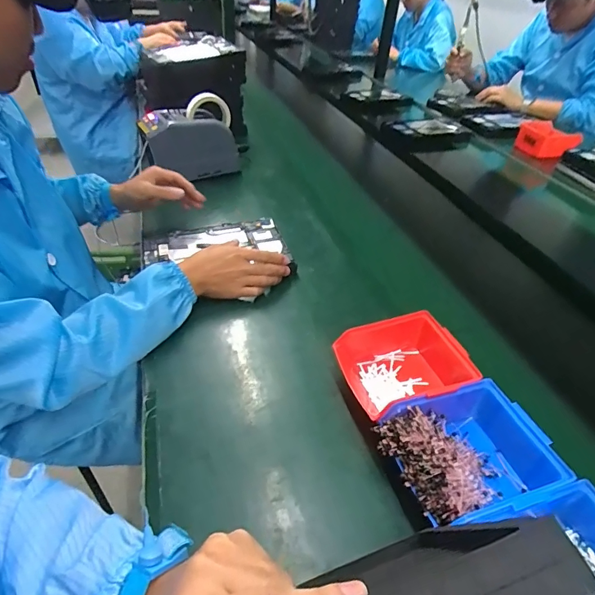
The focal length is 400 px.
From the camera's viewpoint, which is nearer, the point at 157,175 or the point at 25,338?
the point at 25,338

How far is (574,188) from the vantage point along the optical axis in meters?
1.064

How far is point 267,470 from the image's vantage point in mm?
427

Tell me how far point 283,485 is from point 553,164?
1.196 meters

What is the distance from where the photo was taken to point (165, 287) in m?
0.543

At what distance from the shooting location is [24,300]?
1.485 feet

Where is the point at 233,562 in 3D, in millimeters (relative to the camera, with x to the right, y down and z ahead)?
(-37, 153, 227)

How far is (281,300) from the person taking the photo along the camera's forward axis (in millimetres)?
643

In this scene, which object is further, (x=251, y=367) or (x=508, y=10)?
(x=508, y=10)

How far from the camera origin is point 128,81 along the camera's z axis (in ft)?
4.648

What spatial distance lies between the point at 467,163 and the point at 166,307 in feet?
5.352

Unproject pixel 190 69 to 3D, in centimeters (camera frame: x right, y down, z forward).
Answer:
(-27.1, -57.7, 100.9)

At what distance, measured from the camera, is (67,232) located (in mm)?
660

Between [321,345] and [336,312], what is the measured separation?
0.073 meters

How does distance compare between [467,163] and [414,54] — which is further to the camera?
[414,54]

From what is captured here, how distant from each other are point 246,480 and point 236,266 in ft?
1.002

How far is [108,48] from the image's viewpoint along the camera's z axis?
4.609ft

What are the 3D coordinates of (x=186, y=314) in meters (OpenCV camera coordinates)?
(-0.161, 0.025, 0.571)

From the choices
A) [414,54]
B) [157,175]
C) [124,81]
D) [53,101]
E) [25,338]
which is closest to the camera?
[25,338]

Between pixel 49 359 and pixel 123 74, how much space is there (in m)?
1.320

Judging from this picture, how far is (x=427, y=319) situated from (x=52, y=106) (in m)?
1.786

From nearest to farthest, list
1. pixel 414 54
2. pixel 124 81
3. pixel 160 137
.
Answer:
pixel 160 137
pixel 124 81
pixel 414 54

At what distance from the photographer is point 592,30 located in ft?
4.439
